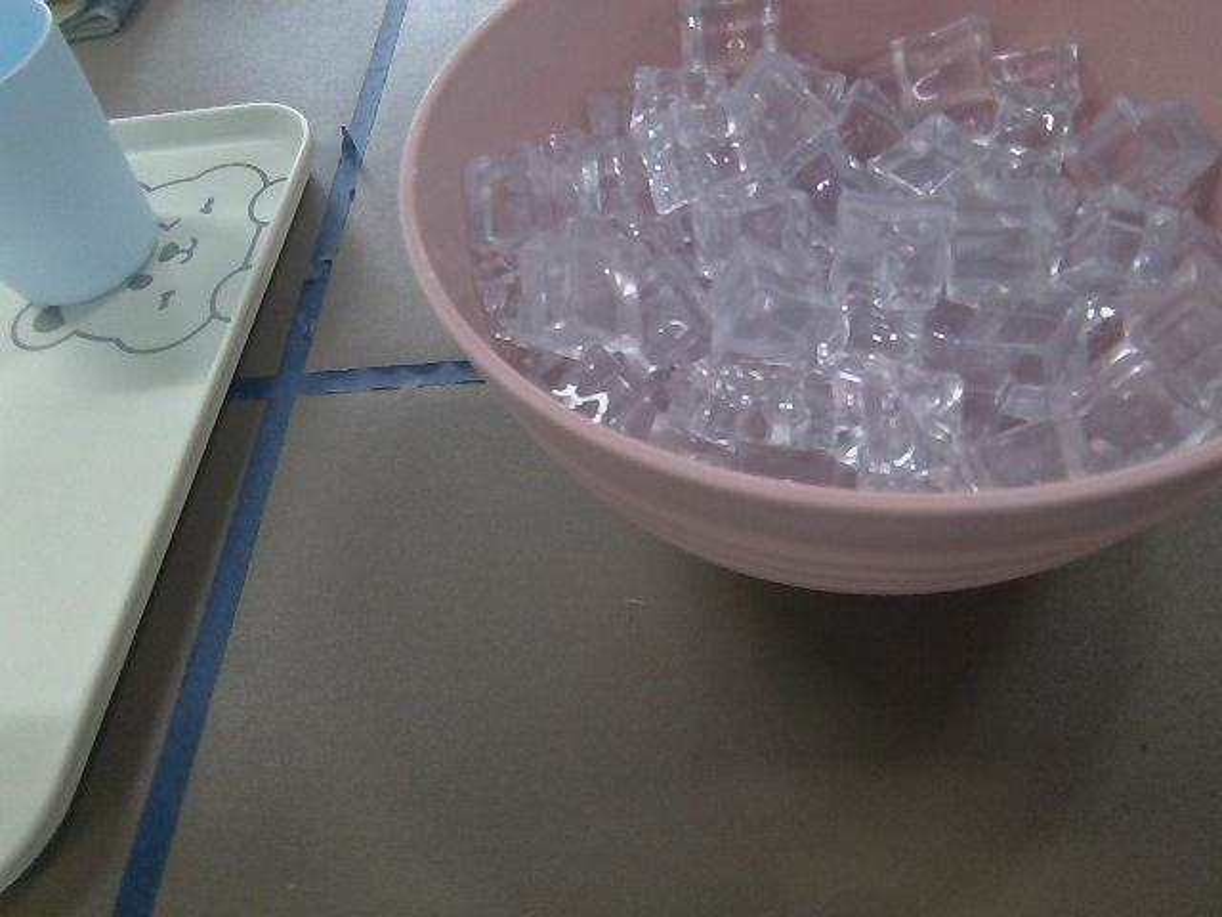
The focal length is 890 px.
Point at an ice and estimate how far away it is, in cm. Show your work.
Location: (722, 33)
Opposite edges: (680, 37), (776, 37)
Span in the image = 776 − 680 = 96 px
Physical span ≈ 2.7 cm
Depth = focal length × physical span ÷ span in the image = 890 × 2.7 ÷ 96 = 25.0 cm
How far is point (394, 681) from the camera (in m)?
0.228
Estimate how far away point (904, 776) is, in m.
0.197
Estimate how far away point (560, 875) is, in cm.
19.5
